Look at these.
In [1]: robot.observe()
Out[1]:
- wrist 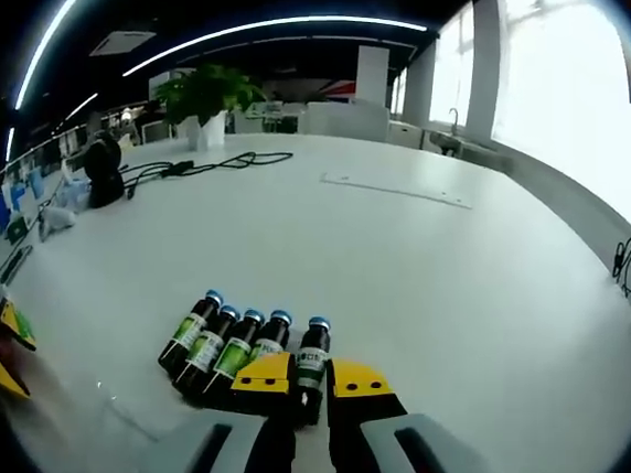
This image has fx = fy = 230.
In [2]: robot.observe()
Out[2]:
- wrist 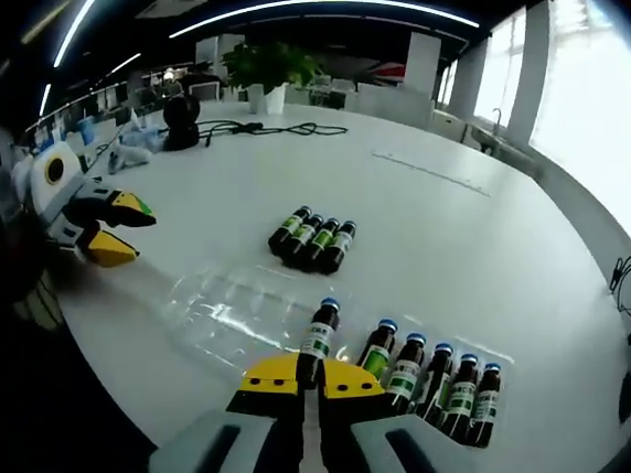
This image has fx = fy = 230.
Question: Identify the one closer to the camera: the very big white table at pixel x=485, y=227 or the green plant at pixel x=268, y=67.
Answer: very big white table

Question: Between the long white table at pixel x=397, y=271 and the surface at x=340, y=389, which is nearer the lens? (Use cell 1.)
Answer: surface at x=340, y=389

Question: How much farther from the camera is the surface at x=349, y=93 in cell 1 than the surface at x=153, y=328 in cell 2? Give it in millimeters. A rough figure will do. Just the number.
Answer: 4741

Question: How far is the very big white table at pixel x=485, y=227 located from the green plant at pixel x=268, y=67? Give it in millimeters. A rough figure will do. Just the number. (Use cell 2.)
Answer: 794

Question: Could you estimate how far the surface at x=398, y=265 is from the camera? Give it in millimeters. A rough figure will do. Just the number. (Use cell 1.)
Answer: 218

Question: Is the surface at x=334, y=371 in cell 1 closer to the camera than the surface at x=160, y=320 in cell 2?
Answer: Yes.

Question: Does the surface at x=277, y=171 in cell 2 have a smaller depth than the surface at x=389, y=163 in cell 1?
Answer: Yes.

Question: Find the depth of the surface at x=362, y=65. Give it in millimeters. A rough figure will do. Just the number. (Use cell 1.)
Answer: 4229

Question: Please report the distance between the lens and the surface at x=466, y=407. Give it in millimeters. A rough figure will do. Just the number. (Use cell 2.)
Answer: 97

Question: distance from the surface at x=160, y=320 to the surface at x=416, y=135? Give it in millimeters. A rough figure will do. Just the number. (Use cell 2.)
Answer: 934

